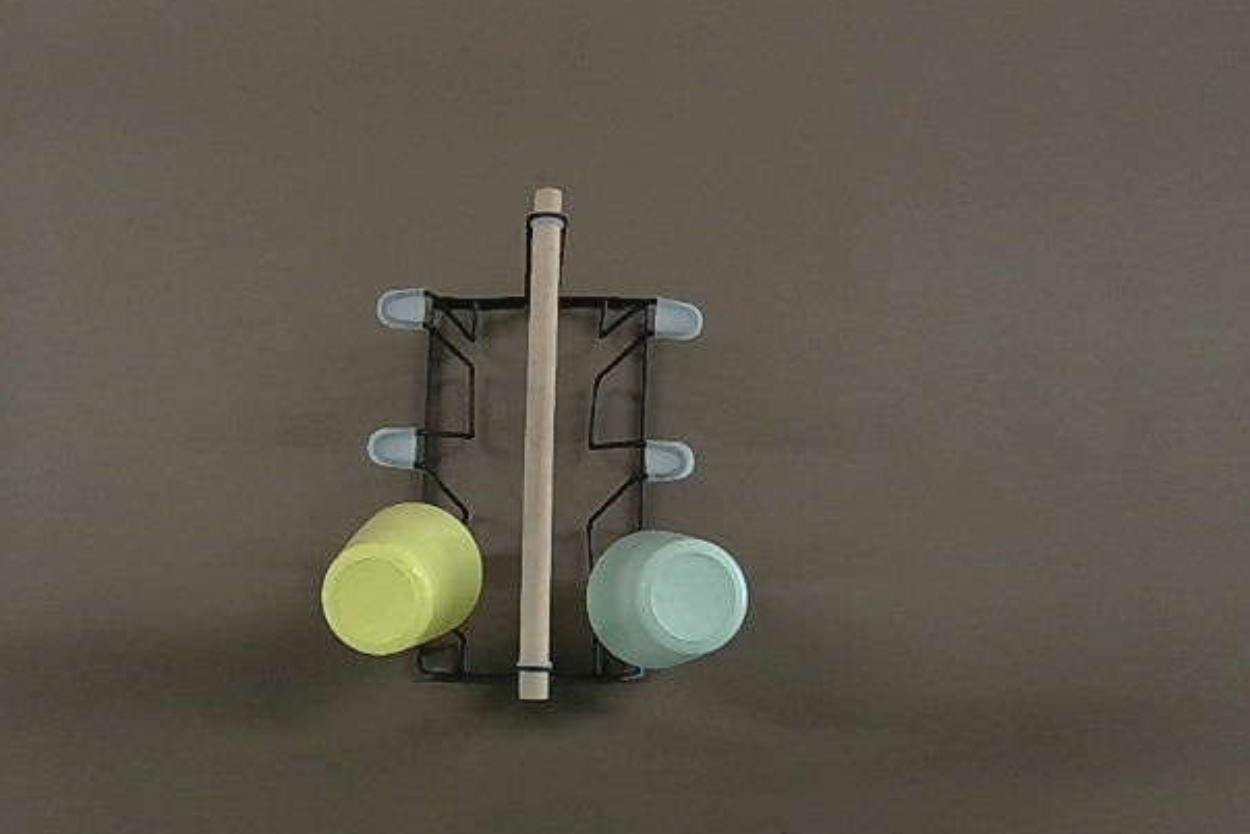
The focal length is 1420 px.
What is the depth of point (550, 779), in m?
0.84
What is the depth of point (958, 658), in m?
0.84
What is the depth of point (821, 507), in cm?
85.3
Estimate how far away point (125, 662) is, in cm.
84.8
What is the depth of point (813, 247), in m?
0.88
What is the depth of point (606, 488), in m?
0.85
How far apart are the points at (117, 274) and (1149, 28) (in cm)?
66.2
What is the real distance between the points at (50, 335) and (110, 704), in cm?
22.8
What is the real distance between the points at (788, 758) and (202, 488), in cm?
38.5
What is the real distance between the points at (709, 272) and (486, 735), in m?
0.31
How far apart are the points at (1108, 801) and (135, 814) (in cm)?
57.4
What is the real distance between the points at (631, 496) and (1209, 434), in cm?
35.2
